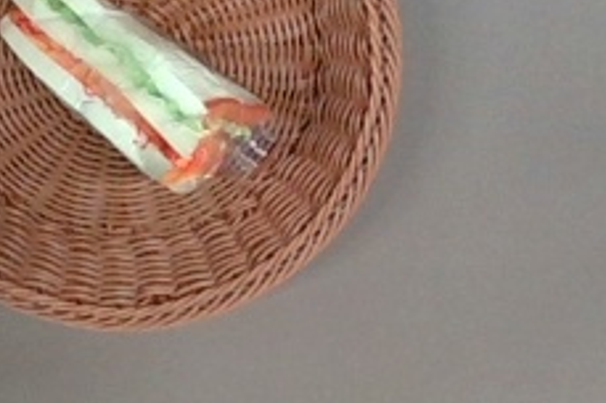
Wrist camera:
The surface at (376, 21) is 6.0 cm above the table.
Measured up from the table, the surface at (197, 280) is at 4.3 cm.
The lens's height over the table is 57.8 cm.
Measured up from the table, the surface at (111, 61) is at 8.6 cm.
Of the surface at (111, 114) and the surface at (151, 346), the surface at (151, 346) is lower.
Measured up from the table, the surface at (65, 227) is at 1.9 cm.
